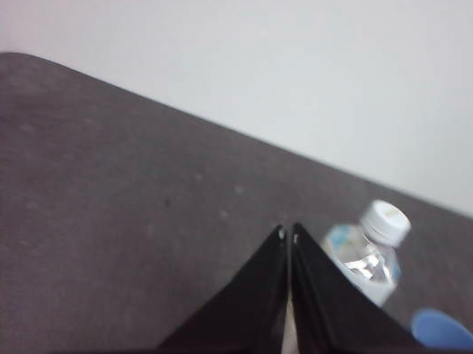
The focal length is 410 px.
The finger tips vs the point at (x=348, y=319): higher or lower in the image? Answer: higher
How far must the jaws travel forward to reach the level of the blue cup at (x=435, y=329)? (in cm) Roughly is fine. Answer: about 20 cm
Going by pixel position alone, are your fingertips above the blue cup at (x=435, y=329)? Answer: yes
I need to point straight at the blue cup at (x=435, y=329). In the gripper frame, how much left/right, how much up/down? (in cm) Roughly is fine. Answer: right 14 cm; down 24 cm
